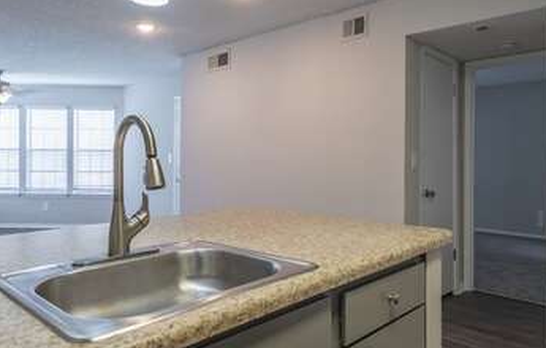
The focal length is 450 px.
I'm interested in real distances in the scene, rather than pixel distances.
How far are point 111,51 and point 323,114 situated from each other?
9.82 feet

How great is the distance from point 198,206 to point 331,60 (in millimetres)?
2403

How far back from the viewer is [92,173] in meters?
8.14

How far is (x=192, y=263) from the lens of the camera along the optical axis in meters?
1.45

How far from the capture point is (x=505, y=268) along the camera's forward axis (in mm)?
5177

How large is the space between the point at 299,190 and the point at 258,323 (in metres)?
3.33

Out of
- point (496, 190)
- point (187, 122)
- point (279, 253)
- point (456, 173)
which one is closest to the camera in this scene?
point (279, 253)

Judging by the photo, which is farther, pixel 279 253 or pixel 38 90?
pixel 38 90

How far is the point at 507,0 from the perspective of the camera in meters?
3.06

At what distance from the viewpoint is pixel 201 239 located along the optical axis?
1.58m

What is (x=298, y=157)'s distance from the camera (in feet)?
14.0

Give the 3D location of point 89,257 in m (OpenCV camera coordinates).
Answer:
(-0.54, 0.24, 1.29)

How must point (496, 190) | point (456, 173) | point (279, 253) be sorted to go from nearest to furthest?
point (279, 253) → point (456, 173) → point (496, 190)

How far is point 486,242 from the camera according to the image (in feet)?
22.4

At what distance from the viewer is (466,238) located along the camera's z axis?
4.27m

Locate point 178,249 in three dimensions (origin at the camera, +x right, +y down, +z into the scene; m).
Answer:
(-0.31, 0.25, 1.45)

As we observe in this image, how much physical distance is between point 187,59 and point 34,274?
15.5 ft

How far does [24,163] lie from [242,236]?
780cm

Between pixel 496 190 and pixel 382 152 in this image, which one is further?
pixel 496 190

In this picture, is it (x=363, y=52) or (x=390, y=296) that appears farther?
(x=363, y=52)

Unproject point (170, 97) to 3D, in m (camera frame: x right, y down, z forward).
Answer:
(-1.65, -1.21, 7.20)

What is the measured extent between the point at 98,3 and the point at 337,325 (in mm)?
3633

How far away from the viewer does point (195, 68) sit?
538 cm
